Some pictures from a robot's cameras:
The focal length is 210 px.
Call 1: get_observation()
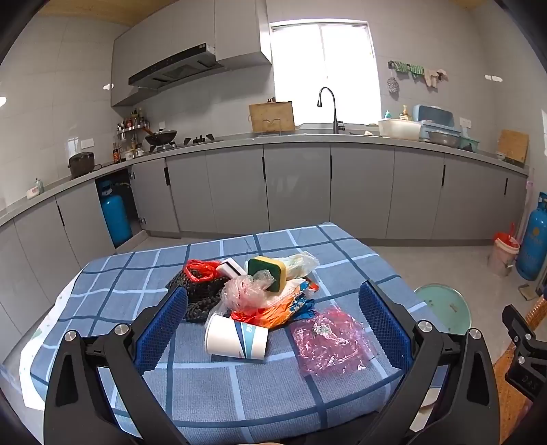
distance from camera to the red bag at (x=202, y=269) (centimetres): 38
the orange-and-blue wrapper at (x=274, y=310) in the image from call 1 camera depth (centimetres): 34
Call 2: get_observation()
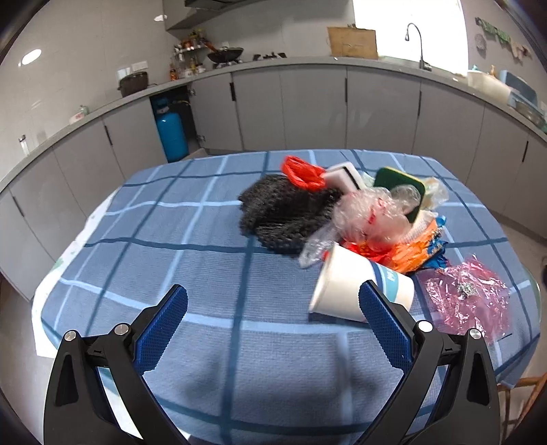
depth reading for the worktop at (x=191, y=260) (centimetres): 27
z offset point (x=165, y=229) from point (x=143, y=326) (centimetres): 26
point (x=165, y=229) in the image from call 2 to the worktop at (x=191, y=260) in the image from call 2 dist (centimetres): 10
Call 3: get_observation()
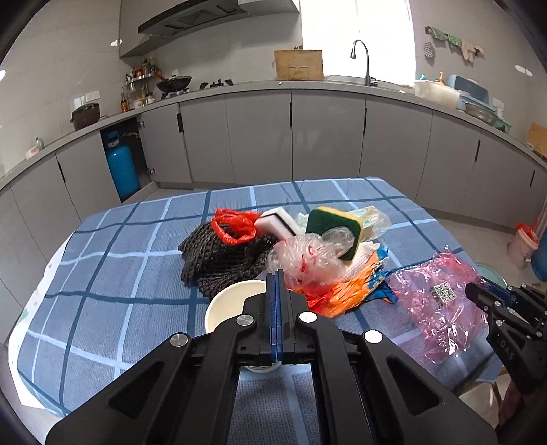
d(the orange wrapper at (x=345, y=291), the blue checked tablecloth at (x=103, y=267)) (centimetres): 41
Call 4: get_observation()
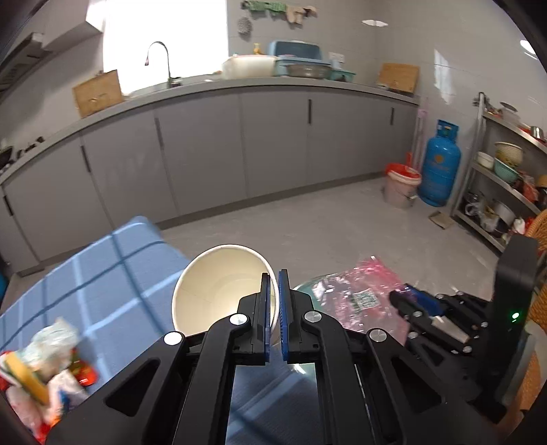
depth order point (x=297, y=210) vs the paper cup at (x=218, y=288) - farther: point (x=297, y=210)
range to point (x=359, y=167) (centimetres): 149
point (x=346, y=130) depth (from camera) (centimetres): 126
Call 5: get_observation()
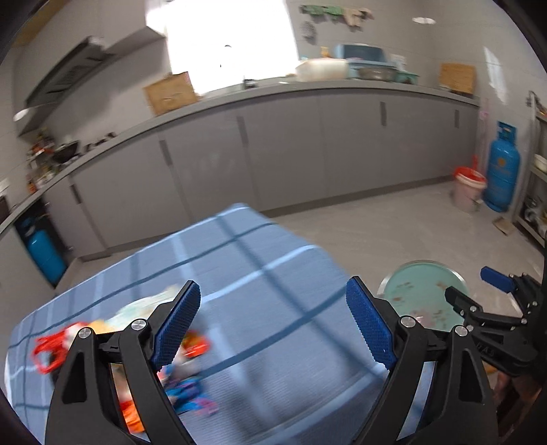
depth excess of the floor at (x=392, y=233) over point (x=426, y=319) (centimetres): 63
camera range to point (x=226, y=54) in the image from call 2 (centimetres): 127
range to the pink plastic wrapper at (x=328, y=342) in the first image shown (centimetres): 26
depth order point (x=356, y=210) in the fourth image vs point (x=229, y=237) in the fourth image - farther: point (x=356, y=210) in the fourth image
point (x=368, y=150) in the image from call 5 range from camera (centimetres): 112
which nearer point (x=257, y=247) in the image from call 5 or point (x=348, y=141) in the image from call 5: point (x=257, y=247) in the image from call 5
